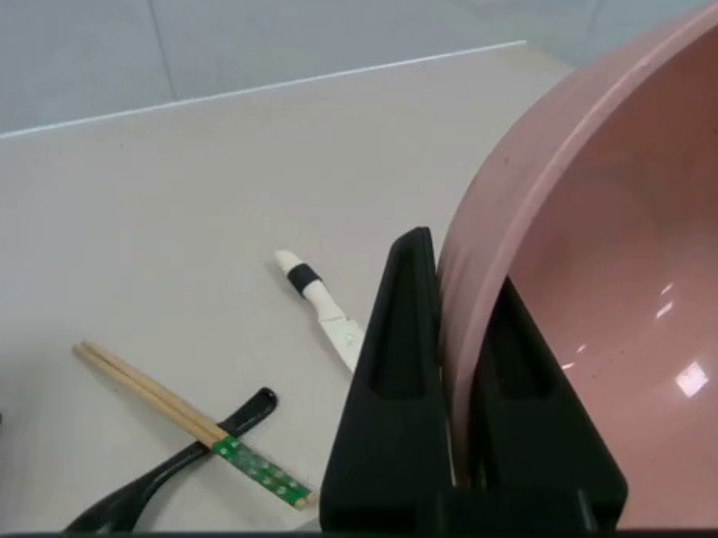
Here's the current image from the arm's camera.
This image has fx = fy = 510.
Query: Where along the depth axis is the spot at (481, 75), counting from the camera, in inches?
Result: 33.7
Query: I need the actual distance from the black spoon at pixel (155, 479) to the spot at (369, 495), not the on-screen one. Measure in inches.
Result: 11.9
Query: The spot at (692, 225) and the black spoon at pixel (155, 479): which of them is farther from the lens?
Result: black spoon at pixel (155, 479)
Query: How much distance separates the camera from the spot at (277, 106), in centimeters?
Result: 75.8
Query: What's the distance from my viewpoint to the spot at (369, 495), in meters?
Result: 0.066
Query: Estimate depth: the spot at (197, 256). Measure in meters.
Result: 0.516
